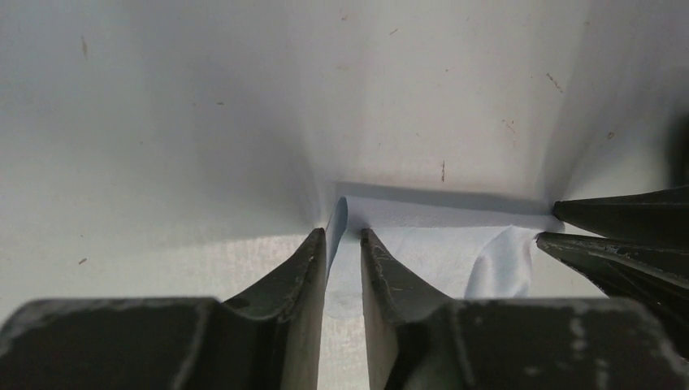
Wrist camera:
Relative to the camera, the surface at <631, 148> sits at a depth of 7.9 inches.
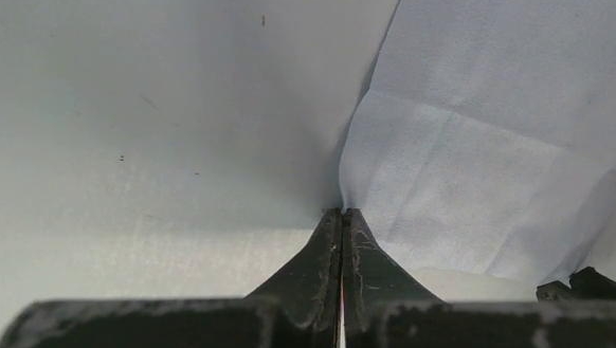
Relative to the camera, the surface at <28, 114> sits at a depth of 4.5 inches.
